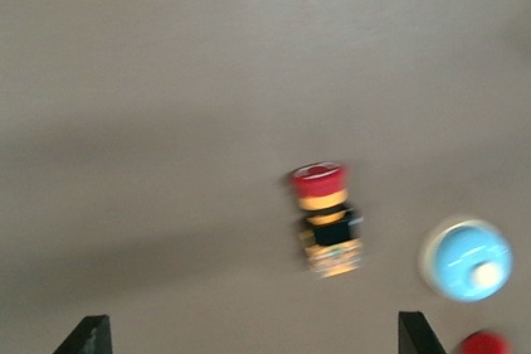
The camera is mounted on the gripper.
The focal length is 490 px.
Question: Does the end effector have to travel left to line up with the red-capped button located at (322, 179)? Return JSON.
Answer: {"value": false}

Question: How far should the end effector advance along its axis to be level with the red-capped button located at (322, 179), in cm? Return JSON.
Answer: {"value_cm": 17.3}

